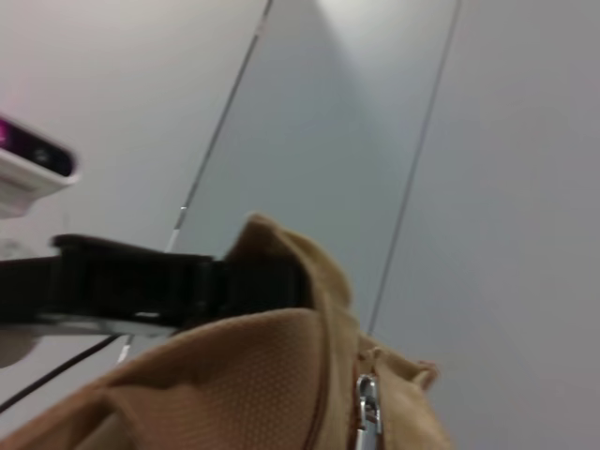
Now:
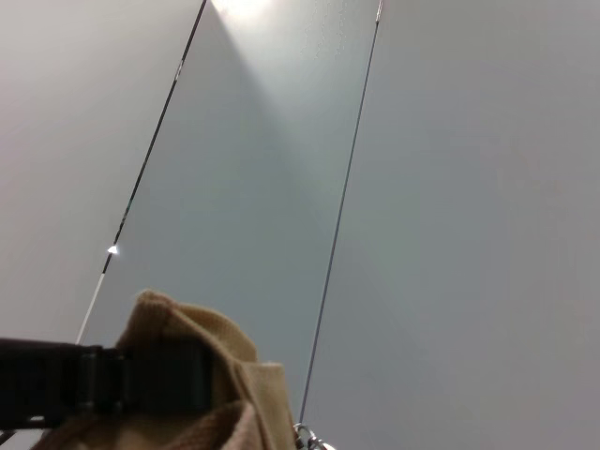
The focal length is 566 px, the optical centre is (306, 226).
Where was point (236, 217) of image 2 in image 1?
[310, 172]
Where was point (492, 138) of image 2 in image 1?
[580, 100]
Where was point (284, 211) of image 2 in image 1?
[357, 168]
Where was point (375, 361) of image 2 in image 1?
[441, 317]
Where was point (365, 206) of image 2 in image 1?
[440, 166]
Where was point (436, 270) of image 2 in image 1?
[510, 232]
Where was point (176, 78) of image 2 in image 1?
[257, 33]
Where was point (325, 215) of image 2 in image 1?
[399, 173]
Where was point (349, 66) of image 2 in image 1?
[433, 22]
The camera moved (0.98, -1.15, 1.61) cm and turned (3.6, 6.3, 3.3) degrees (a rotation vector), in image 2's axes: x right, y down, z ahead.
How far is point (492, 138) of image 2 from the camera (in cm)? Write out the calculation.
Match in image 1: (580, 100)
Lens distortion: small
Corrected for the turn = (580, 100) rotated by (-3.6, -6.3, -3.3) degrees = (498, 129)
Shift in y = 129 - 138 = -9 px, too small to triangulate
Depth: about 59.8 cm
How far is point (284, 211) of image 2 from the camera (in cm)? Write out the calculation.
Match in image 1: (357, 168)
Lens distortion: small
Corrected for the turn = (357, 168) rotated by (-3.6, -6.3, -3.3) degrees = (292, 203)
Shift in x = 292 - 284 = 8 px, too small to triangulate
Depth: about 72.8 cm
